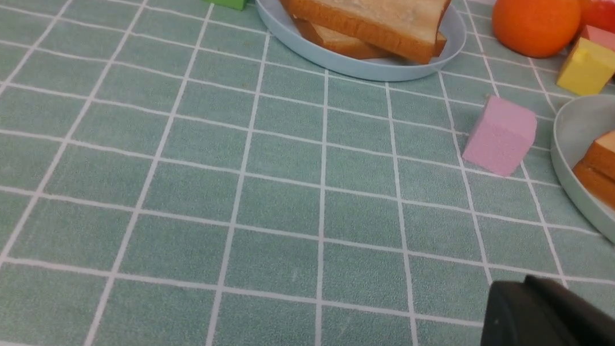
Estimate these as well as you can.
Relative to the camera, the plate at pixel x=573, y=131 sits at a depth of 39.6 centimeters.
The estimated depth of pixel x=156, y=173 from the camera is 28.8 centimeters.
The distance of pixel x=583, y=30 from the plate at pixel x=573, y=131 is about 14.8 centimeters.
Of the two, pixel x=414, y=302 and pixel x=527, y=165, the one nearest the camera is pixel x=414, y=302.
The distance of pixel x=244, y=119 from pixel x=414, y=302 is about 15.8 centimeters.
